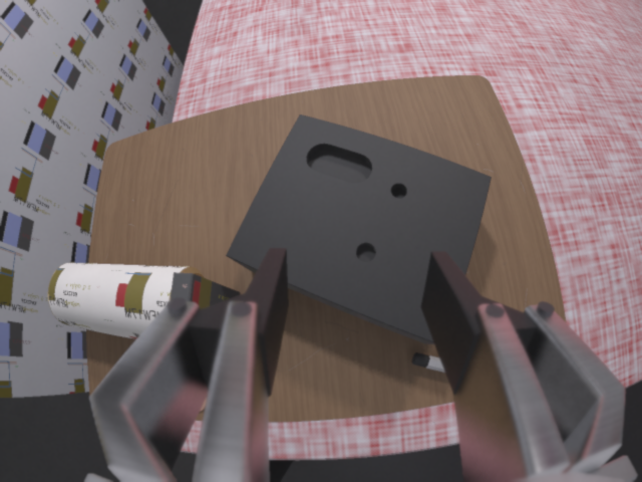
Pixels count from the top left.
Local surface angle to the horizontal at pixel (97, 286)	13°
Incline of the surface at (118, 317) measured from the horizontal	30°
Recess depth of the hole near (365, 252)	0.5 centimetres
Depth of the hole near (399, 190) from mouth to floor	0.7 centimetres
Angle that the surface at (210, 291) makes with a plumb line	0°
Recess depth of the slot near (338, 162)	0.8 centimetres
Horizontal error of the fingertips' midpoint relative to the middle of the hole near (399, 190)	6.7 centimetres
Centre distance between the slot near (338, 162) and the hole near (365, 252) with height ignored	5.8 centimetres
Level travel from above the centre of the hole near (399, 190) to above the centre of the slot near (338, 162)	4.0 centimetres
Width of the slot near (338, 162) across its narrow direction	2.1 centimetres
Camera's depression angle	72°
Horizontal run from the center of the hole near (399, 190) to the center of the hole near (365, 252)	4.1 centimetres
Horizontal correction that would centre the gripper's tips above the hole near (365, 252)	2.7 centimetres
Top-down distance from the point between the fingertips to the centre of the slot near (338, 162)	8.4 centimetres
